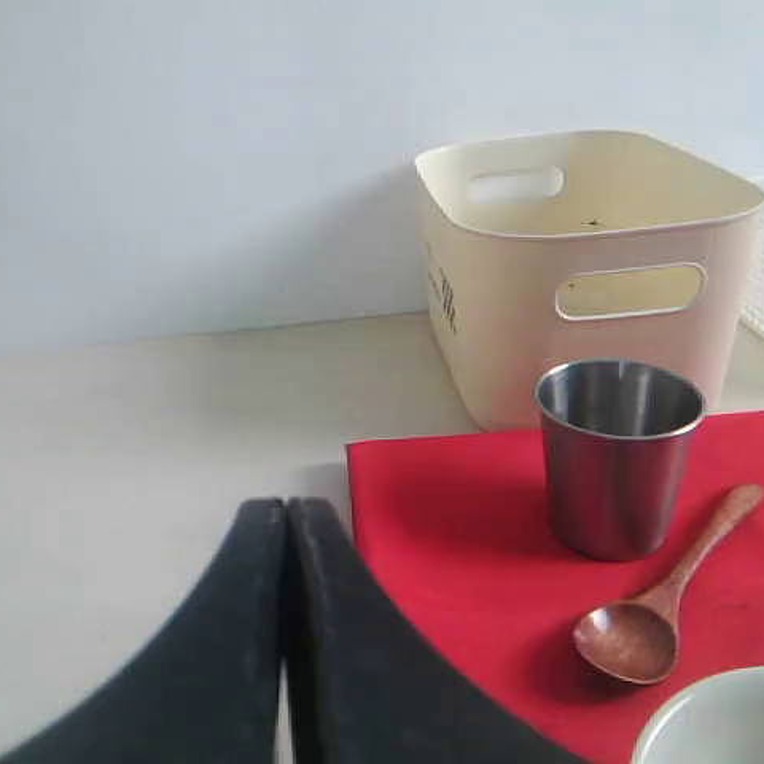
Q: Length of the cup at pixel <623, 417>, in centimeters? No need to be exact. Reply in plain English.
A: The estimate for the length of the cup at pixel <623, 417> is 10 cm.
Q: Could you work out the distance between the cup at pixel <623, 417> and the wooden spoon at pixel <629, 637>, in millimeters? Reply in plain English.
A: In the real scene, the cup at pixel <623, 417> and the wooden spoon at pixel <629, 637> are separated by 112 mm, point to point.
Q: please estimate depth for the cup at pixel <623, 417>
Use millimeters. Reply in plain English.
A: The estimated depth of the cup at pixel <623, 417> from the camera is 396 mm.
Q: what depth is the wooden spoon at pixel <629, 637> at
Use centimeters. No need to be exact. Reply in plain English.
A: The estimated depth of the wooden spoon at pixel <629, 637> from the camera is 33 cm.
